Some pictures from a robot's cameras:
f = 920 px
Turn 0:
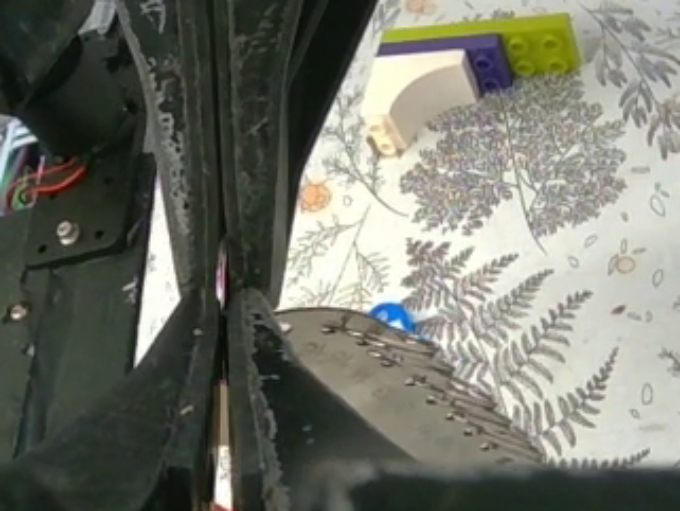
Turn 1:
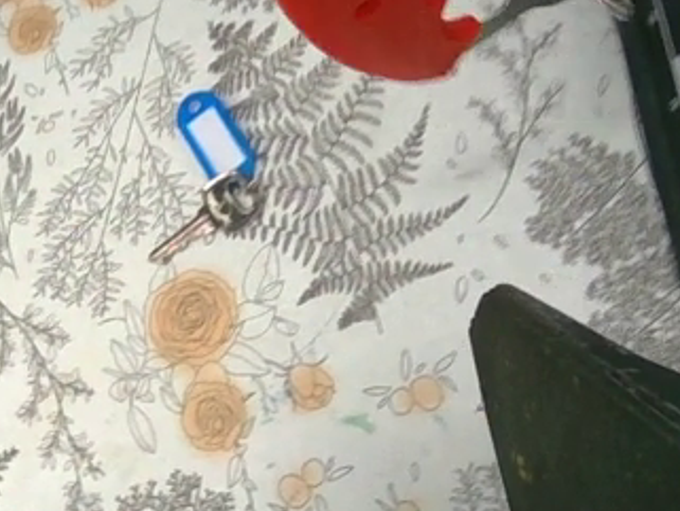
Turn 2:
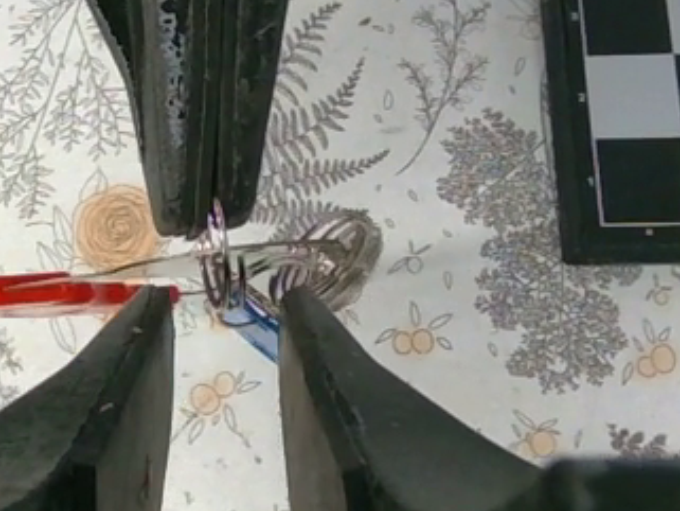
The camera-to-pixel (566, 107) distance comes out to 38.5 centimeters.
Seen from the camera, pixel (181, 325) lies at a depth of 38.1 centimeters.
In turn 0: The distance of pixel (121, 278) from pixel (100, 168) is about 8.5 centimeters.
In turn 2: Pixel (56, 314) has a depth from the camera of 37.7 centimeters.
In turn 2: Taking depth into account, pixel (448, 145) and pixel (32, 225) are 18.2 centimeters apart.
